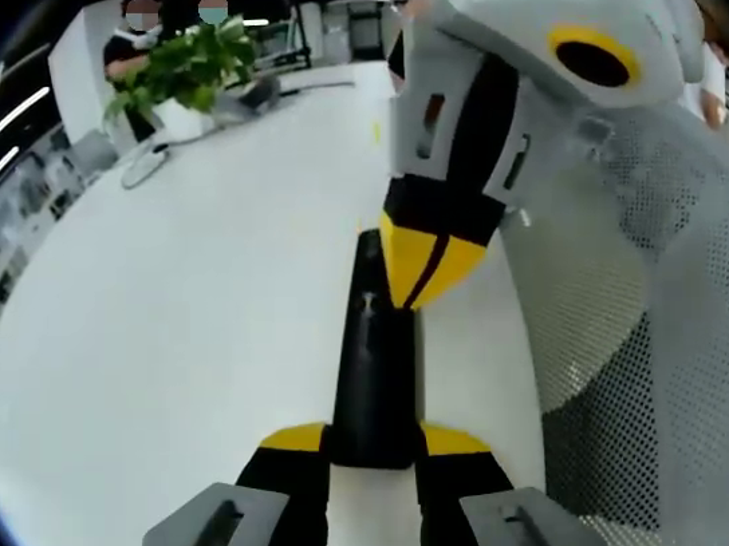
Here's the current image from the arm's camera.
Question: How much larger is the depth of the spot at (168, 299) than that of the black remote control at (373, 366)? (Unit: m)
Answer: 0.061 metres

Question: distance camera the green plant at (194, 71)
(Unit: m)
Answer: 0.386 metres

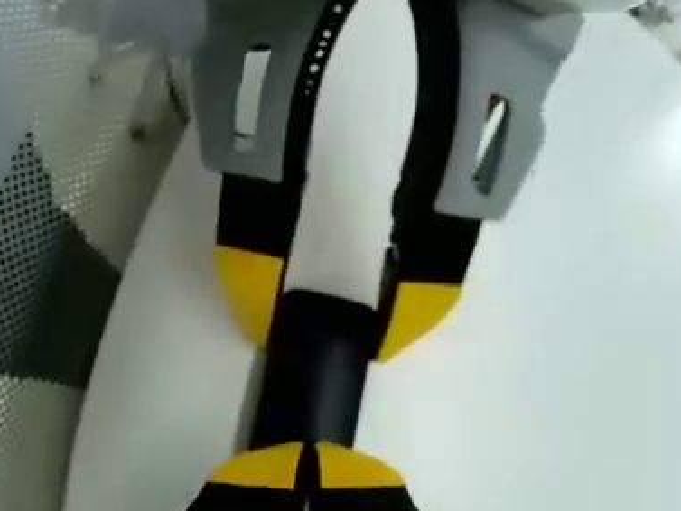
Question: How much larger is the depth of the spot at (559, 241) than that of the remote at (315, 376)? (Unit: m)
Answer: 0.067 metres

Question: distance camera the spot at (468, 183)
(Unit: m)
Answer: 0.098 metres

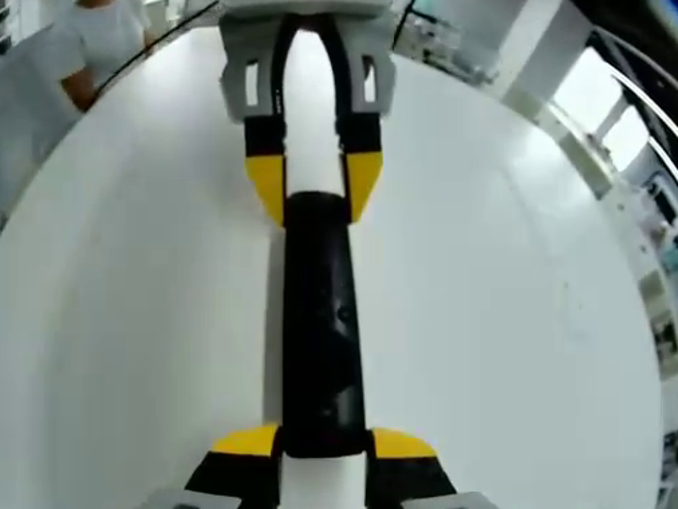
Question: distance camera the spot at (182, 426)
(Unit: m)
Answer: 0.103 metres

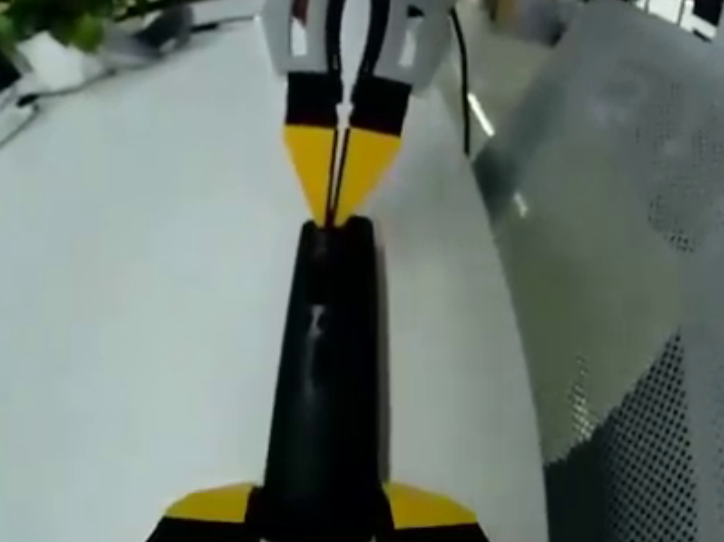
Question: distance camera the black remote at (323, 388)
(Unit: m)
Answer: 0.133 metres

